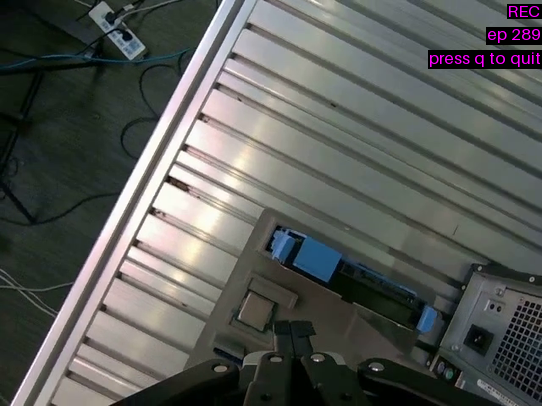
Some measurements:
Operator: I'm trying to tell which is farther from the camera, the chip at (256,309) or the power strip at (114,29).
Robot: The power strip.
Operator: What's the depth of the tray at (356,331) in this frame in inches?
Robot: 14 inches.
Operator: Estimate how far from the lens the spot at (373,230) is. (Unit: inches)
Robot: 15 inches.
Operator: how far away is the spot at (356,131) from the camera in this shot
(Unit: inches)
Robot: 15 inches.
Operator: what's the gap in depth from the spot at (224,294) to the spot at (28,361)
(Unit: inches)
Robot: 32 inches.
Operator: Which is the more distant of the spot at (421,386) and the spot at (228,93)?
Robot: The spot at (228,93).
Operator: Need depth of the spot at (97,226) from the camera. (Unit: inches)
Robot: 47 inches.
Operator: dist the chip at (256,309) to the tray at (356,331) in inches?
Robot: 4 inches.
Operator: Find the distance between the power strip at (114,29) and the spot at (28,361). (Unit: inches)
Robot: 48 inches.
